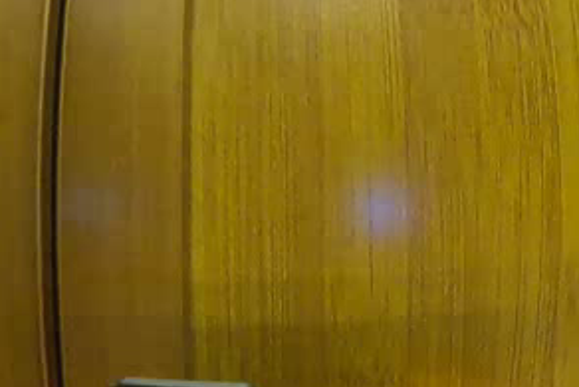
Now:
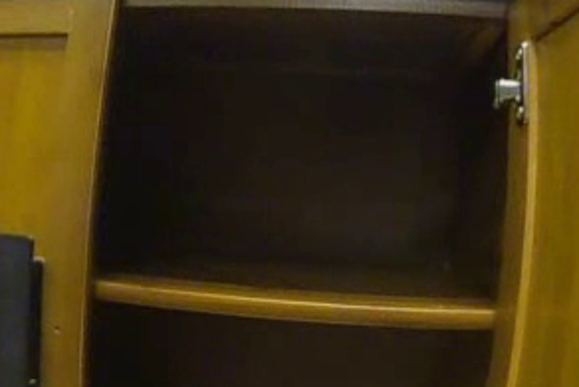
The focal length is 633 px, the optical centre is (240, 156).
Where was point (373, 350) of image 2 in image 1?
hidden
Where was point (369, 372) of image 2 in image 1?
out of view
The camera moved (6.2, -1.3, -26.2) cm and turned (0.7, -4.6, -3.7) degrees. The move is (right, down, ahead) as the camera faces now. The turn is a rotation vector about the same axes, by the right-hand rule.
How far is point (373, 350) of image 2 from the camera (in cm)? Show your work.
Same point in image 1: hidden, so can't triangulate
Depth by eye ≈ 76.7 cm
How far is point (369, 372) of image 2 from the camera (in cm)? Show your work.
Same point in image 1: out of view, so can't triangulate
Depth by eye ≈ 76.4 cm
